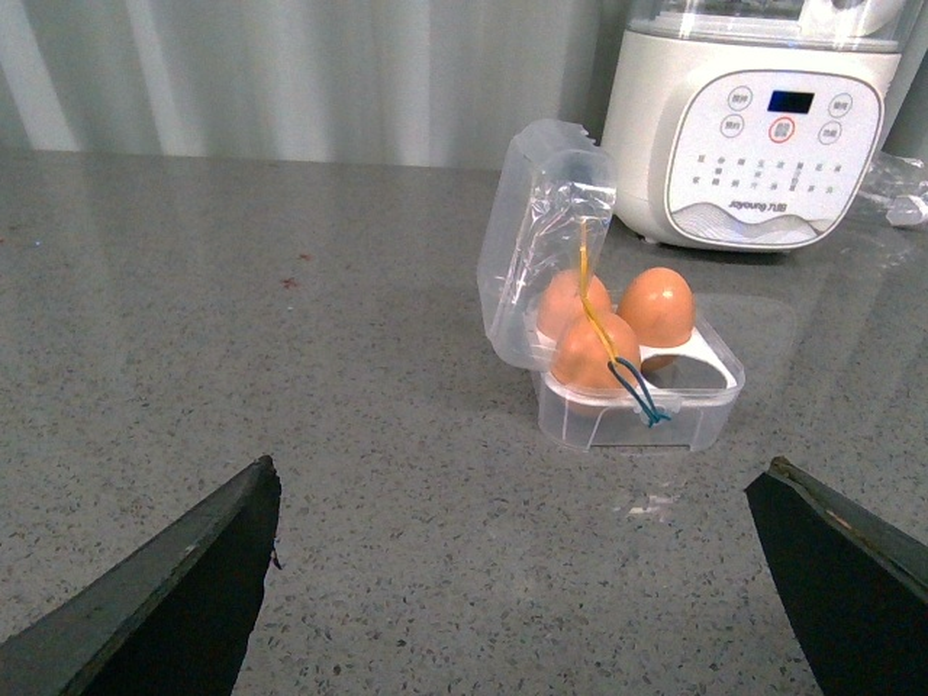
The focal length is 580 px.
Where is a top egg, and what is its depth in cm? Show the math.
Position in the image: (659, 305)
Edges: (636, 278), (687, 340)
Size in the image = √((687 − 636)² + (340 − 278)²) = 80 px
Real size ≈ 4.2 cm
Distance = focal length × real size / size in the image = 580 × 4.2 / 80 = 30.4 cm
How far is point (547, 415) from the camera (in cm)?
27.8
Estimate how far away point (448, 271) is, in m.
0.455
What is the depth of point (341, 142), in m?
0.705
